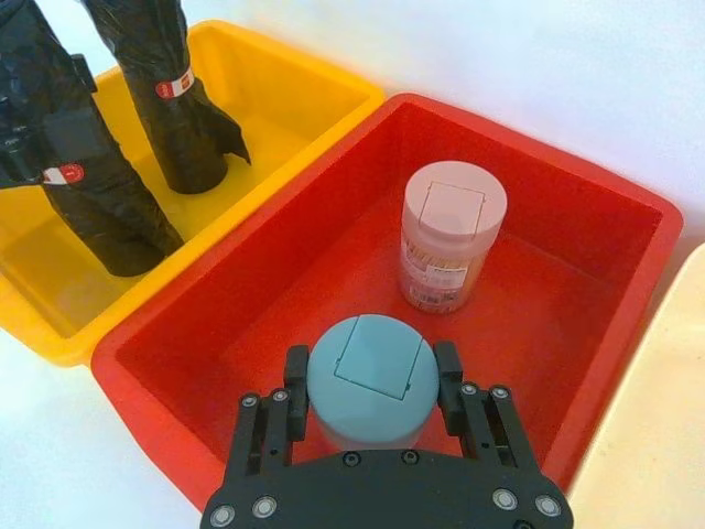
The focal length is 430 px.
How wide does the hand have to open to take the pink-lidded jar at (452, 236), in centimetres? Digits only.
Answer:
4.6
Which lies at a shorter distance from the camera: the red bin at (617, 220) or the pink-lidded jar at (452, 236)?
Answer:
pink-lidded jar
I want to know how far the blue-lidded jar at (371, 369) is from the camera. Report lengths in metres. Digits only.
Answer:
0.148
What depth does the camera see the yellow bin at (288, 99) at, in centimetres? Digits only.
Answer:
33.7
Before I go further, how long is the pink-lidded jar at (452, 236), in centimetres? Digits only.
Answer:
8.5
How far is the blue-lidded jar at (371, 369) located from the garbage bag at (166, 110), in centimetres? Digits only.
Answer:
21.3
